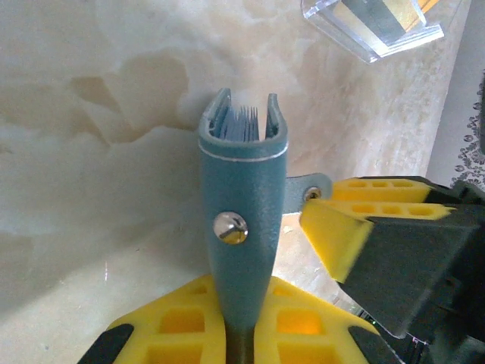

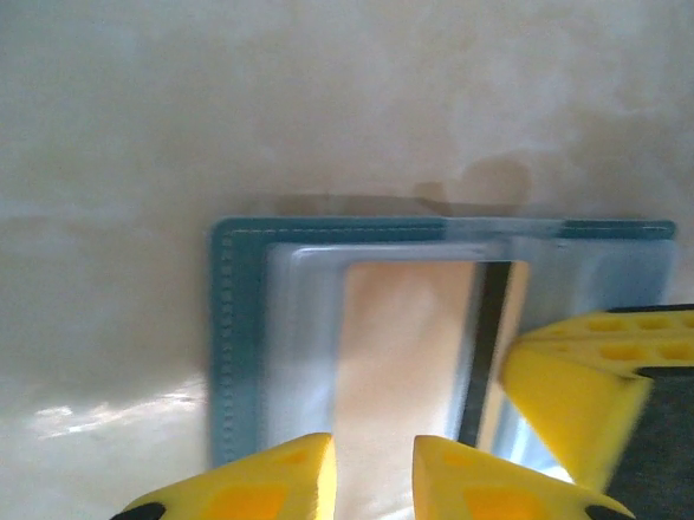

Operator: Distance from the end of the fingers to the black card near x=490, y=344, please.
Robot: 2.1 in
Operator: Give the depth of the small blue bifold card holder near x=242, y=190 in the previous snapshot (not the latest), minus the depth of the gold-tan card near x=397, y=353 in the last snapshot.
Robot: -2.6 in
